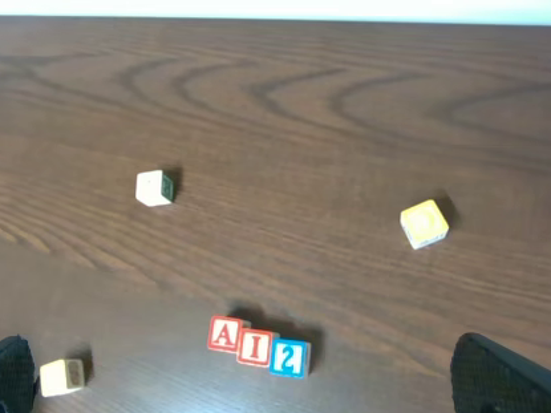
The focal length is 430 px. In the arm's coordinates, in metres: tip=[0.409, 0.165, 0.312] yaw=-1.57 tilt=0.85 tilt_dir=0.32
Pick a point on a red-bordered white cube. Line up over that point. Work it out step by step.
Red-bordered white cube: at (256, 339)
Where the gripper would land: (361, 373)
Offset right in the picture ≈ -0.085 m
Offset up in the picture ≈ 0.029 m
Picture right, in the arm's axes = (cos(yaw), sin(yaw)) = (cos(-1.57), sin(-1.57)) = (0.001, -1.000)
Picture up, in the arm's axes = (-sin(yaw), cos(yaw)) = (1.000, 0.001)
Move = offset right · picture right + offset up · picture up = -0.085 · (0.001, -1.000) + 0.029 · (1.000, 0.001) = (0.029, 0.085) m
Goal = tip + move = (0.409, 0.165) + (0.029, 0.085) = (0.438, 0.250) m
Distance to move = √(0.029² + 0.085²) = 0.090 m
Lined up before moving (within 0.02 m)? 0.090 ≥ 0.02, so no
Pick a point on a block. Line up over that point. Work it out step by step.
Block: at (421, 219)
Where the gripper would land: (361, 373)
Offset right in the picture ≈ 0.065 m
Offset up in the picture ≈ 0.125 m
Picture right, in the arm's axes = (cos(yaw), sin(yaw)) = (cos(-1.57), sin(-1.57)) = (0.001, -1.000)
Picture up, in the arm's axes = (-sin(yaw), cos(yaw)) = (1.000, 0.001)
Move = offset right · picture right + offset up · picture up = 0.065 · (0.001, -1.000) + 0.125 · (1.000, 0.001) = (0.125, -0.065) m
Goal = tip + move = (0.409, 0.165) + (0.125, -0.065) = (0.534, 0.100) m
Distance to move = √(0.125² + (-0.065)²) = 0.141 m
Lined up before moving (within 0.02 m)? 0.141 ≥ 0.02, so no
